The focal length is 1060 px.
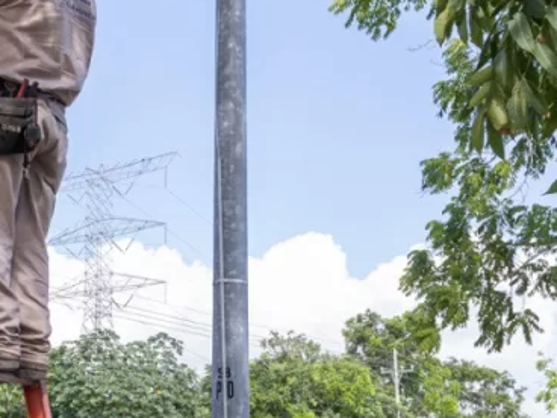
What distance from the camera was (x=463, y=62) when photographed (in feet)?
50.2

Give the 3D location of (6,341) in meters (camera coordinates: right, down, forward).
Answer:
(-0.86, 0.42, 3.26)

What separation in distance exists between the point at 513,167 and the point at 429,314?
317cm

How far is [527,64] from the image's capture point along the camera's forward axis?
3930mm

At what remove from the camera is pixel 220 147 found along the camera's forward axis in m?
5.14

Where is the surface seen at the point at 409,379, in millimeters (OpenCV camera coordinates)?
(6943, 9273, 59206)

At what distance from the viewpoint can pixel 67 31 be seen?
11.8 ft

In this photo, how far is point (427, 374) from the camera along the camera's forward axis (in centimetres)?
5249

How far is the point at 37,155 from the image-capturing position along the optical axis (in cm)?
349

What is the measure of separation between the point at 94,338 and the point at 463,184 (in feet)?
42.8

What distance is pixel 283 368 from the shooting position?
1511 inches

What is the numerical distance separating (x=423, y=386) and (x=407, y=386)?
1032 centimetres

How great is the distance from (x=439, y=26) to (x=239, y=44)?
1674mm

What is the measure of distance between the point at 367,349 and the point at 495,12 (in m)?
53.6

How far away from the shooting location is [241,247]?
16.5ft

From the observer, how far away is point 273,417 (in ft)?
120

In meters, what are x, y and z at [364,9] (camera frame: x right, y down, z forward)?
(1.13, -2.75, 15.42)
